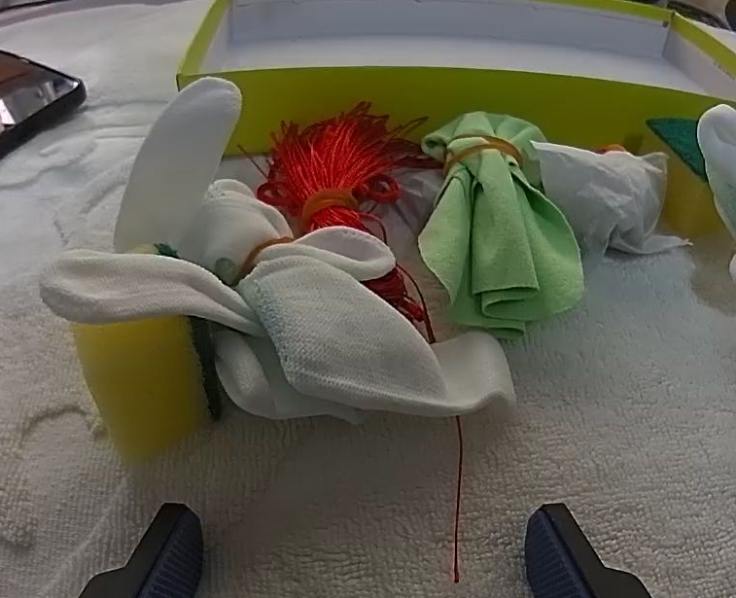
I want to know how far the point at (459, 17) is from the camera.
around 31.8 centimetres
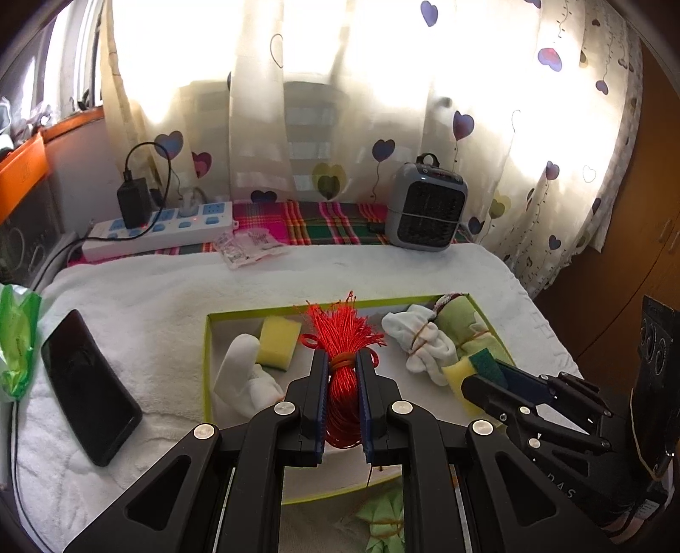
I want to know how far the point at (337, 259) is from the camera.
around 34.3 centimetres
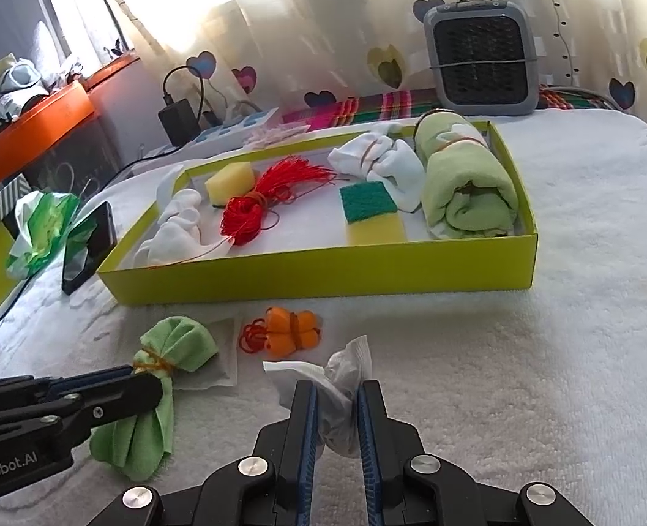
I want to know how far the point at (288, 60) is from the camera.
around 49.8 centimetres
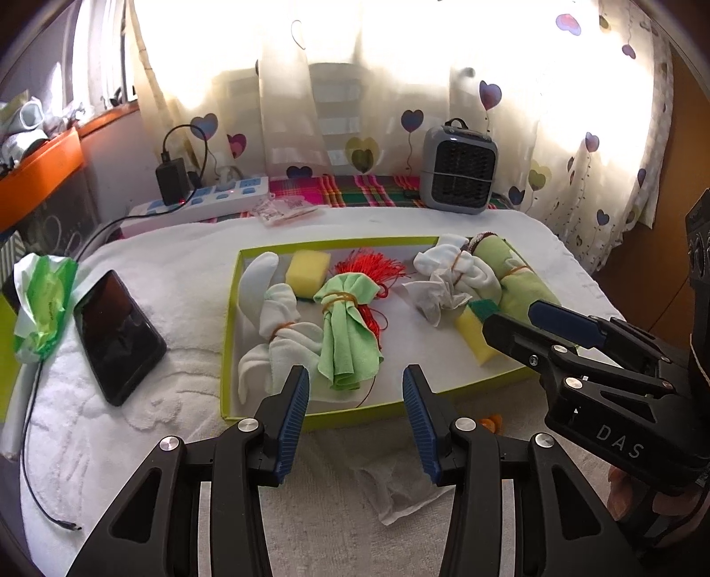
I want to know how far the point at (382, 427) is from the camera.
around 16.2 centimetres
